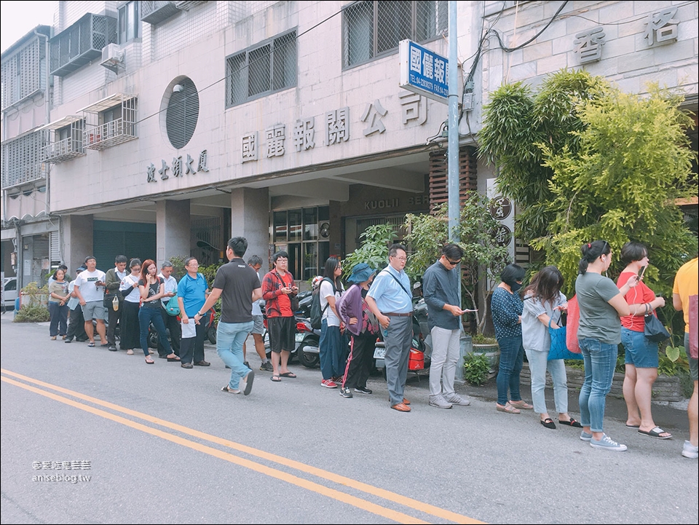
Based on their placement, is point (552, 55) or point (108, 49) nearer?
point (552, 55)

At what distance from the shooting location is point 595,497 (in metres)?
3.97

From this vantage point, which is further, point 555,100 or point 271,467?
point 555,100

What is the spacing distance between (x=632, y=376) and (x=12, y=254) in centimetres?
2774

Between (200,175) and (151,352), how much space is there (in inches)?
218

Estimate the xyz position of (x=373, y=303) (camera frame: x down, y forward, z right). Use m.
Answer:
(0.46, 6.52, 0.27)

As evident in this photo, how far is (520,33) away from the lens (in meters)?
9.12

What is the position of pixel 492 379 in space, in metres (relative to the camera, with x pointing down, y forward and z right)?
(1.67, 8.32, 2.05)

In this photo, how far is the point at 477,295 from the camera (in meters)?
9.93

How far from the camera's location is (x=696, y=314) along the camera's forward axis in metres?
4.76

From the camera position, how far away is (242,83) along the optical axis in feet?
47.3

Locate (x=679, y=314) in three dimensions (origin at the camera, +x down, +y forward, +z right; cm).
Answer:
(68, 761, 432)

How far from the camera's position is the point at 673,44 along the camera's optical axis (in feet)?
24.8

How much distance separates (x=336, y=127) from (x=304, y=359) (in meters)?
4.90

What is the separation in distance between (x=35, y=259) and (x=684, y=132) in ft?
84.8

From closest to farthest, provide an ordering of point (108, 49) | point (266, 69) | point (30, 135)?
point (266, 69) → point (108, 49) → point (30, 135)

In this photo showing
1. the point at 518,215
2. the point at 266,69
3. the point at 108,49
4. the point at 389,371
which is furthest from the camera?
the point at 108,49

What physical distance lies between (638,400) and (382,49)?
8.18m

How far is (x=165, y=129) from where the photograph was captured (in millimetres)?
16688

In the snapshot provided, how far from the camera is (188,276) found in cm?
919

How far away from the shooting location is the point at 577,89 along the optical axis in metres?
7.61

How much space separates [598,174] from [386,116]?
496 cm

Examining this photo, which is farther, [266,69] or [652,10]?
[266,69]
